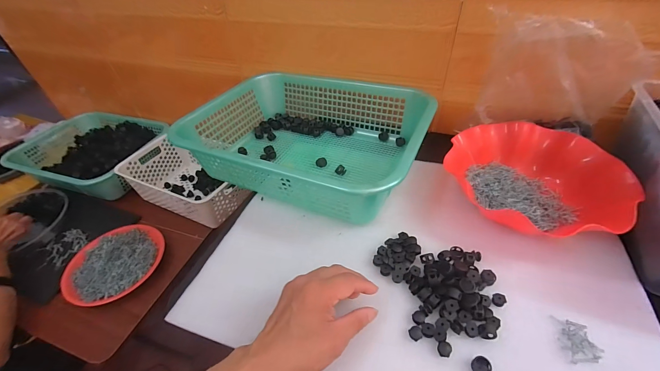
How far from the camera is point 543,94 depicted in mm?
443

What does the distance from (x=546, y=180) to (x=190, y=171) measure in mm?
902

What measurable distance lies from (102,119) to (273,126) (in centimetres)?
76.2

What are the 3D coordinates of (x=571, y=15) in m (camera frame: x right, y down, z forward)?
(0.312, -0.220, 0.378)

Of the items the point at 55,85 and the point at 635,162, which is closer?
the point at 635,162

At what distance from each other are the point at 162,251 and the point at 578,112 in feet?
2.721

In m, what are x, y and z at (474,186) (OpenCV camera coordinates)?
(0.220, 0.001, 0.445)

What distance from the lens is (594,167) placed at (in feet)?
1.371

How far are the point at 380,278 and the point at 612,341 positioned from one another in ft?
0.780

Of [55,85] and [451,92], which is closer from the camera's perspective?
[451,92]

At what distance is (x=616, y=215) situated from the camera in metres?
0.370

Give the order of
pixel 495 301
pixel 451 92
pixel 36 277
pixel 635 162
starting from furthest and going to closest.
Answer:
pixel 36 277
pixel 451 92
pixel 635 162
pixel 495 301

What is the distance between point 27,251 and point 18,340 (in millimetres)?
282

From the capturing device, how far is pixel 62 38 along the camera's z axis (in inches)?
34.73

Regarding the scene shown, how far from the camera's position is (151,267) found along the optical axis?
0.626m

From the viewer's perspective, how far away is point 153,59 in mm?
1019

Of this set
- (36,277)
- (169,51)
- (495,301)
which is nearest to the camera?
(495,301)

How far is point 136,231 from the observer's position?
69.0cm

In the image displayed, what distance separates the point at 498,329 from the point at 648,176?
277mm

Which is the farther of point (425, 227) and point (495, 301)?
point (425, 227)

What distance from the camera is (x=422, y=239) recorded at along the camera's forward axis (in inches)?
15.76

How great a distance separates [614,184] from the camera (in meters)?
0.392

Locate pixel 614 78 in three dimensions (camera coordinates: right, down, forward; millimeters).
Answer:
(401, -151, 411)
